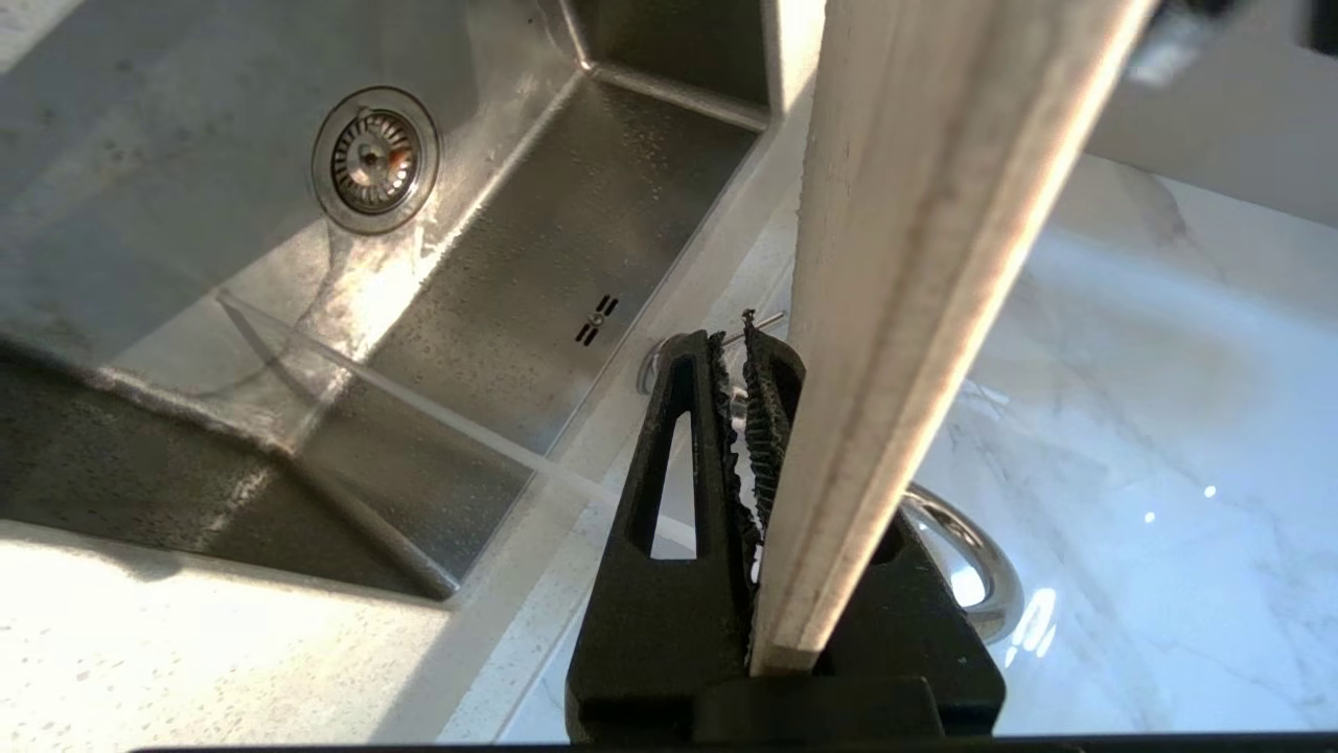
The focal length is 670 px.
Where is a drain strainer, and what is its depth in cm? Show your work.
Pixel: (373, 158)
Edge pixels: (375, 88), (375, 232)
Span in the image = 232 - 88 = 144 px
True span ~ 11.1 cm
Distance from the camera = focal length * true span / span in the image = 670 * 11.1 / 144 = 51.6 cm
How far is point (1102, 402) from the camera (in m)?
0.571
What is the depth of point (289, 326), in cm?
52.2
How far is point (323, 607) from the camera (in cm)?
36.4
